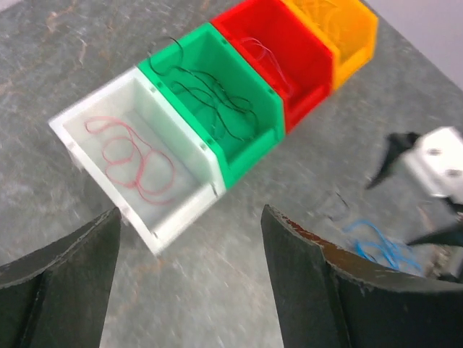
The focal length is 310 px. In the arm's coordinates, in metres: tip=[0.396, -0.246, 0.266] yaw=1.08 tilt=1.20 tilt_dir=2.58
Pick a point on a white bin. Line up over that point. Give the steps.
White bin: at (94, 96)
Where the gripper would land: (158, 251)
Gap right in the image ≈ -0.081 m
Gap up in the image ≈ 0.162 m
Image right, in the arm's axes = (cos(yaw), sin(yaw)) = (cos(1.08), sin(1.08)) = (0.471, 0.882)
Image up, in the arm's axes = (-sin(yaw), cos(yaw)) = (-0.882, 0.471)
Move = gap right × image right + gap up × image up = -0.081 × (0.471, 0.882) + 0.162 × (-0.882, 0.471) = (-0.181, 0.005) m
Goal = tip + move = (0.396, -0.246) + (-0.181, 0.005) = (0.215, -0.241) m
Distance to move = √((-0.181)² + 0.005²) = 0.181 m
Lined up already (within 0.02 m)? 0.181 ≥ 0.02, so no
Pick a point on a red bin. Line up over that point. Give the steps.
Red bin: at (307, 105)
Where the gripper would land: (158, 251)
Gap right in the image ≈ 0.205 m
Gap up in the image ≈ 0.206 m
Image right, in the arm's axes = (cos(yaw), sin(yaw)) = (cos(1.08), sin(1.08)) = (0.471, 0.882)
Image up, in the arm's axes = (-sin(yaw), cos(yaw)) = (-0.882, 0.471)
Move = gap right × image right + gap up × image up = 0.205 × (0.471, 0.882) + 0.206 × (-0.882, 0.471) = (-0.085, 0.278) m
Goal = tip + move = (0.396, -0.246) + (-0.085, 0.278) = (0.311, 0.032) m
Distance to move = √((-0.085)² + 0.278²) = 0.291 m
Lined up already (within 0.02 m)? 0.291 ≥ 0.02, so no
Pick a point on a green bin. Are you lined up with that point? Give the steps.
Green bin: at (245, 163)
Where the gripper would land: (158, 251)
Gap right in the image ≈ 0.108 m
Gap up in the image ≈ 0.112 m
Image right, in the arm's axes = (cos(yaw), sin(yaw)) = (cos(1.08), sin(1.08)) = (0.471, 0.882)
Image up, in the arm's axes = (-sin(yaw), cos(yaw)) = (-0.882, 0.471)
Move = gap right × image right + gap up × image up = 0.108 × (0.471, 0.882) + 0.112 × (-0.882, 0.471) = (-0.048, 0.148) m
Goal = tip + move = (0.396, -0.246) + (-0.048, 0.148) = (0.348, -0.098) m
Distance to move = √((-0.048)² + 0.148²) = 0.156 m
Lined up (within 0.02 m)? 0.156 ≥ 0.02, so no
